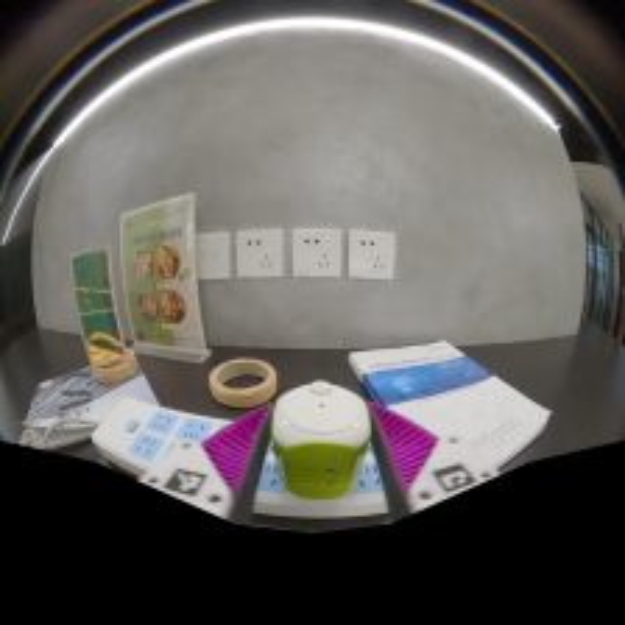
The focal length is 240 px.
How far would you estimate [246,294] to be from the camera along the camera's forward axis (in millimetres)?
451

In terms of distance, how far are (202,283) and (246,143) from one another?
11.44 inches

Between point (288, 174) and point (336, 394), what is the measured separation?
0.40 meters

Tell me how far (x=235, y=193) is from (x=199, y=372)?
1.078 ft

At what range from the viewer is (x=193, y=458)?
82 millimetres

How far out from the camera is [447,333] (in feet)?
1.54

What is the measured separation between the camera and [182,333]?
1.381 ft

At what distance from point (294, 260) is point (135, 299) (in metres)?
0.35

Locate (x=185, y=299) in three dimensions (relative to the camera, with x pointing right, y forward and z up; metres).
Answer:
(-0.232, 0.402, 0.022)

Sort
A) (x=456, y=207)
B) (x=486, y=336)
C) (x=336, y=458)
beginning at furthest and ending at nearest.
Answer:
1. (x=486, y=336)
2. (x=456, y=207)
3. (x=336, y=458)

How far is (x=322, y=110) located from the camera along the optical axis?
0.35 m

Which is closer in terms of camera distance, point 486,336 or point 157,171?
point 157,171

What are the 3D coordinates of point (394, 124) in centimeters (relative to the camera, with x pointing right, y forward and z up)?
(16.4, 35.7, 37.6)

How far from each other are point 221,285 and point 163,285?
0.388 ft

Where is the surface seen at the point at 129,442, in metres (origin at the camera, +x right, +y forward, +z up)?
(-0.185, 0.162, -0.132)

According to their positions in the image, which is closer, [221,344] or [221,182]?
[221,182]

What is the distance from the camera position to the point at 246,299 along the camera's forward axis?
17.88 inches

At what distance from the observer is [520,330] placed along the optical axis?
0.47 m

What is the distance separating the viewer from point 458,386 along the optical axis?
299 mm

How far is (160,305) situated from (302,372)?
0.30 metres

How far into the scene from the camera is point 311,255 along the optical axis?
0.43 meters

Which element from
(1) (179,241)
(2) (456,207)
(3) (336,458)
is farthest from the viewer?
(2) (456,207)
